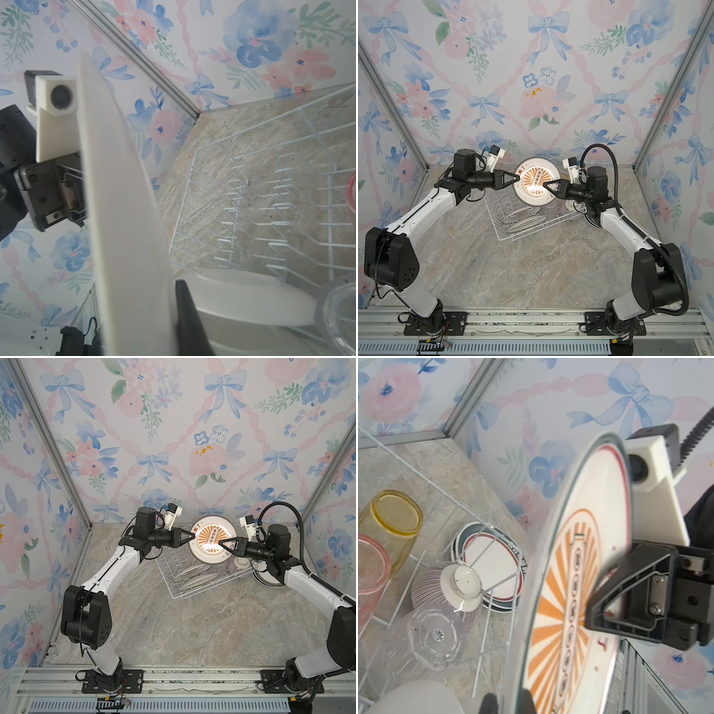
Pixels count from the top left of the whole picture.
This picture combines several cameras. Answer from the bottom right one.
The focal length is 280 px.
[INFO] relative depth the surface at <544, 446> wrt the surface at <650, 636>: 0.501 m
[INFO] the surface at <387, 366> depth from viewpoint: 0.455 m
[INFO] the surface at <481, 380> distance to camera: 0.686 m
